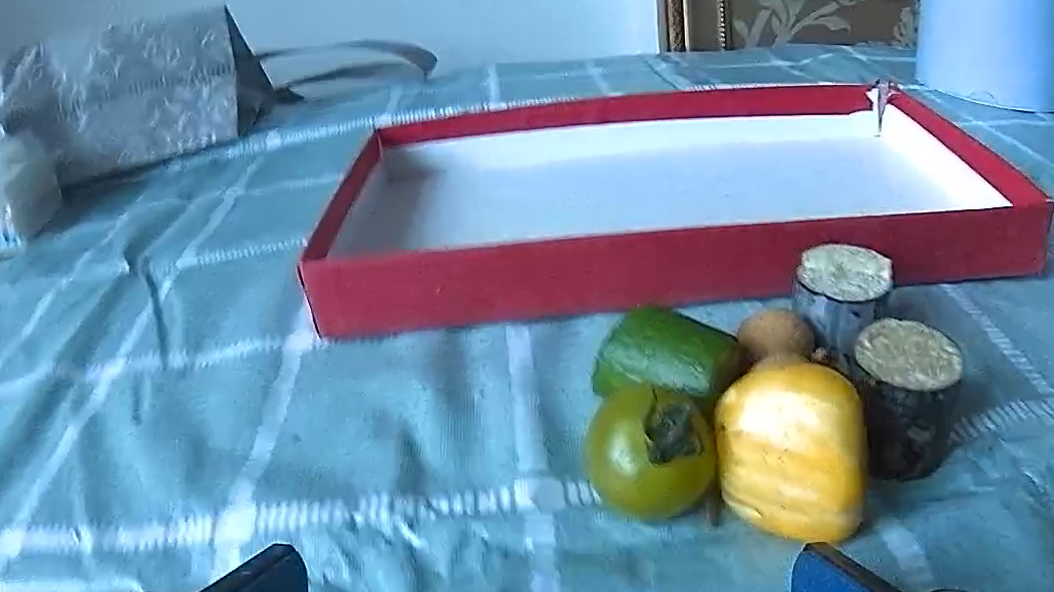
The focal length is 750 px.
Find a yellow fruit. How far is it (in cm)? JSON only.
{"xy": [791, 439], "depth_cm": 17.3}
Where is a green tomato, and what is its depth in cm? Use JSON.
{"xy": [647, 453], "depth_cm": 17.7}
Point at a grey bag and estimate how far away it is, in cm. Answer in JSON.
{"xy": [128, 95], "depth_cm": 52.0}
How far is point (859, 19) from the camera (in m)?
0.76
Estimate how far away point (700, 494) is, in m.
0.19
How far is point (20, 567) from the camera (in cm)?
18.9
